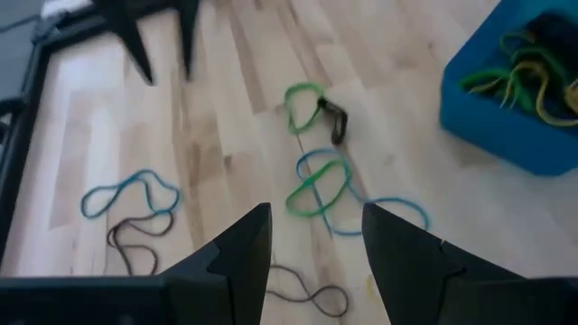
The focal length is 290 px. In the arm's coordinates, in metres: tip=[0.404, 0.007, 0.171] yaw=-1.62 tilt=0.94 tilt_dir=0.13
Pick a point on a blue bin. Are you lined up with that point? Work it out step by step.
Blue bin: pixel (536, 144)
Going straight down, the gripper lands at: (350, 290)
Error right in the image ~ 0.153 m
Error up in the image ~ 0.088 m
Image right, in the arm's axes = (cos(yaw), sin(yaw)) = (cos(-1.62), sin(-1.62)) = (-0.049, -0.999)
Image up, in the arm's axes = (-sin(yaw), cos(yaw)) = (0.999, -0.049)
Move = error right * image right + error up * image up = 0.153 * (-0.049, -0.999) + 0.088 * (0.999, -0.049) = (0.080, -0.157) m
New position = tip + move = (0.404, 0.007) + (0.080, -0.157) = (0.484, -0.150) m
Distance to move = sqrt(0.080**2 + (-0.157)**2) = 0.176 m
Lined up (within 0.02 m)? 0.176 >= 0.02, so no
